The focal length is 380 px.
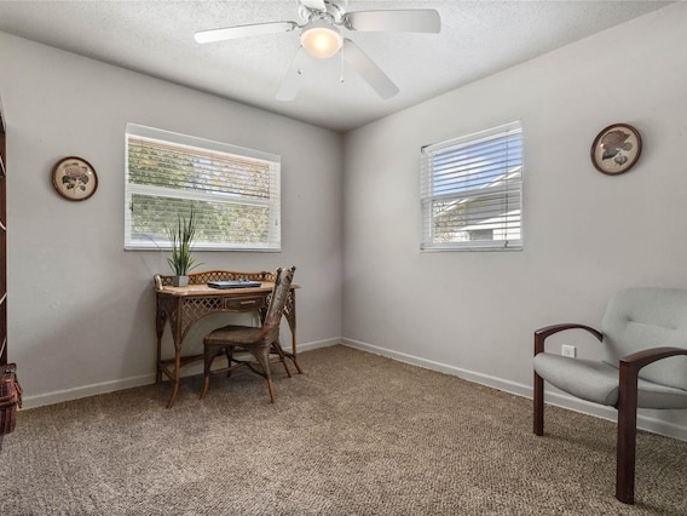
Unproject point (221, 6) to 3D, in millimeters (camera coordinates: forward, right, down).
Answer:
(2144, -677, -1404)

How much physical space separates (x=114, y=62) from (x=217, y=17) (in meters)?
1.08

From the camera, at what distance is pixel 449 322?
320cm

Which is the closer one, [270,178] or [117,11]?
[117,11]

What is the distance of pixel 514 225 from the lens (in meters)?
2.79

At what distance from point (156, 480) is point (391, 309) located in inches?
96.3

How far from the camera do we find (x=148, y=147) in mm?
3042

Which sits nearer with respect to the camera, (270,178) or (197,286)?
(197,286)

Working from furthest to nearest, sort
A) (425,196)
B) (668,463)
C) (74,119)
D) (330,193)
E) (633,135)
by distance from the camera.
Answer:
(330,193), (425,196), (74,119), (633,135), (668,463)

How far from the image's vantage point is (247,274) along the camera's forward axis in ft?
11.4

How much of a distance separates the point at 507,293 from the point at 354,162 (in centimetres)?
217

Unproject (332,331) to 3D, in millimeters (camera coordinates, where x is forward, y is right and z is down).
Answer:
(4214, -123, 811)

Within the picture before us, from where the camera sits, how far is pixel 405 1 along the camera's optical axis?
6.81 ft

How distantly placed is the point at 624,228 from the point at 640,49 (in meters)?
1.05

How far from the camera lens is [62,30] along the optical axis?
7.98 ft

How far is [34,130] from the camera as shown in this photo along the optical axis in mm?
2562

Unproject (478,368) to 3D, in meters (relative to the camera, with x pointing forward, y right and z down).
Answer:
(2.98, 1.07, 0.88)

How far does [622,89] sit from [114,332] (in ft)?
12.4

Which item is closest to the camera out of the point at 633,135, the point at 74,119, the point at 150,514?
the point at 150,514

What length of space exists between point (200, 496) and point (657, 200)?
2769mm

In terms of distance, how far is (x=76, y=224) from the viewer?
2.71 meters

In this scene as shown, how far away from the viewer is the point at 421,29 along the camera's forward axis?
1.70 m

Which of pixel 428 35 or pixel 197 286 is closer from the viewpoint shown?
pixel 428 35
